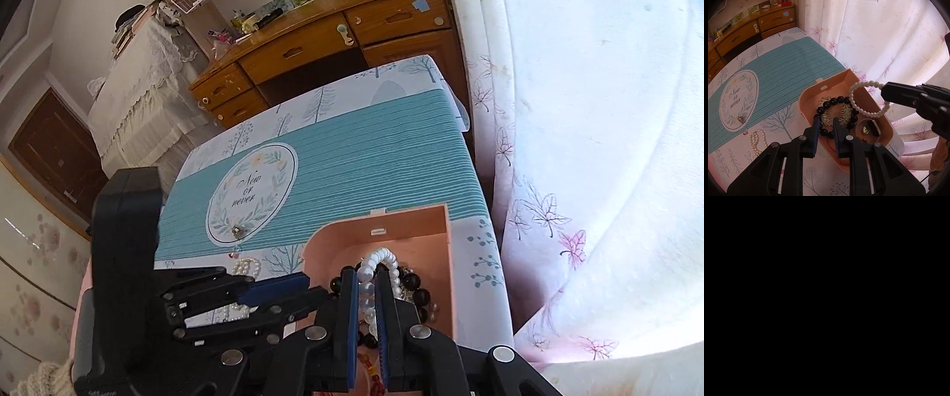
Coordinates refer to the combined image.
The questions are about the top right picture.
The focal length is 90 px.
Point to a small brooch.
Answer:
(740, 119)

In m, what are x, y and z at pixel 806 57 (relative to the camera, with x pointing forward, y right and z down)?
(0.260, -0.060, -0.114)

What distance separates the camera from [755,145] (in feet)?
0.46

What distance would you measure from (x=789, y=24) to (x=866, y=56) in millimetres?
779

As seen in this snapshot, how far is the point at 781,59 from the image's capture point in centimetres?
24.8

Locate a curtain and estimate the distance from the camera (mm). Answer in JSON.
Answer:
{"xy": [881, 45], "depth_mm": 227}

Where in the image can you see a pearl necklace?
(757, 141)

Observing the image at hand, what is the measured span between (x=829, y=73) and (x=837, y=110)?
0.10m

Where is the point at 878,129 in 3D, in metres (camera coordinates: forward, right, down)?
(0.163, 0.109, 0.073)

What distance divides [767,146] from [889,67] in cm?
37.6

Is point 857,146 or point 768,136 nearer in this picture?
point 857,146

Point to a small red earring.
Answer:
[745,133]

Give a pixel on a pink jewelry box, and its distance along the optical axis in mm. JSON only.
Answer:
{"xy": [886, 120], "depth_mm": 153}

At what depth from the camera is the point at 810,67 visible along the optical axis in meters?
0.24

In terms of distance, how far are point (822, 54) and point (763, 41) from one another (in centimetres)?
28.8

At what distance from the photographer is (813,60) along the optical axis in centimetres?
25.7

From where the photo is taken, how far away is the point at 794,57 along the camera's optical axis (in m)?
0.26

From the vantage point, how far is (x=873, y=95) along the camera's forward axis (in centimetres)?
30.8

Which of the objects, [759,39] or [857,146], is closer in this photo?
[857,146]

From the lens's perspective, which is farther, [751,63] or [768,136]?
[751,63]

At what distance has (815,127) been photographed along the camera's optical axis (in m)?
0.10

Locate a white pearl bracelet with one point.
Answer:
(851, 96)

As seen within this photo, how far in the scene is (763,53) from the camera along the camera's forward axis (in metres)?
0.26
